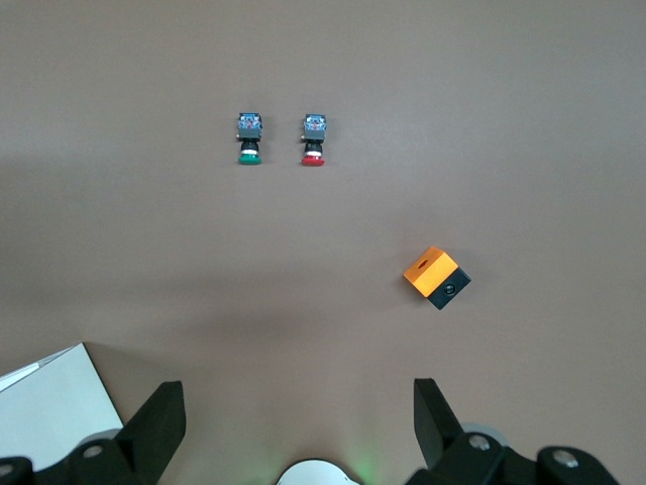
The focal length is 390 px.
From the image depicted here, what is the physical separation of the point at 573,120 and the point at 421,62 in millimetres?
281

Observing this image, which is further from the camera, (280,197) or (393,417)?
(393,417)

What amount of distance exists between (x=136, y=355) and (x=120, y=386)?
0.069 meters

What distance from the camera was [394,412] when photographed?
2.395ft

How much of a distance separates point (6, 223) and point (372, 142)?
64.8 centimetres

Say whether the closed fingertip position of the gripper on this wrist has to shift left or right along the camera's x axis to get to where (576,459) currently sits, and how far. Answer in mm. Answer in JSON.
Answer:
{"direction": "right", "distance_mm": 71}

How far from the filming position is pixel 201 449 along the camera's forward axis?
2.403ft

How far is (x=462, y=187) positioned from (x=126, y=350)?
0.665m

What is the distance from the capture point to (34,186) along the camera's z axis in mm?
663

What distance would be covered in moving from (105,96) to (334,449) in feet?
2.455

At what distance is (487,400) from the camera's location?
0.730 metres

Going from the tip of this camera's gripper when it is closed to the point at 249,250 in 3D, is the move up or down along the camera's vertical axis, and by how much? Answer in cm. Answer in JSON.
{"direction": "up", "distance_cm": 4.9}

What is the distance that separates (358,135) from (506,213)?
0.959 ft

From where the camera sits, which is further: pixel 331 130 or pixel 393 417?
pixel 393 417

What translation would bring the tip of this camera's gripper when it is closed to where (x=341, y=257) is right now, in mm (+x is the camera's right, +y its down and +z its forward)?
(39, -37, 525)

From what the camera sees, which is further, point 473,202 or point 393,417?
point 393,417

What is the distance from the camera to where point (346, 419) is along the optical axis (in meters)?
0.730

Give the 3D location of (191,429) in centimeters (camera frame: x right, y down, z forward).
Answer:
(-25.1, 34.8, 72.6)

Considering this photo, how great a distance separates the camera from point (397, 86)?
2.140 feet

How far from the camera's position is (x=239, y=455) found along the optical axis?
736mm

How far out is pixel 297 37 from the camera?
0.639 meters

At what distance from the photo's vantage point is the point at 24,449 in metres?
0.509

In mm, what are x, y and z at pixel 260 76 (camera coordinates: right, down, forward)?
(-107, -279, 646)

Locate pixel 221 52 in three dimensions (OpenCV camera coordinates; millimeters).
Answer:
(-171, -316, 640)

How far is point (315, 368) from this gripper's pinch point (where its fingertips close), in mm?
576
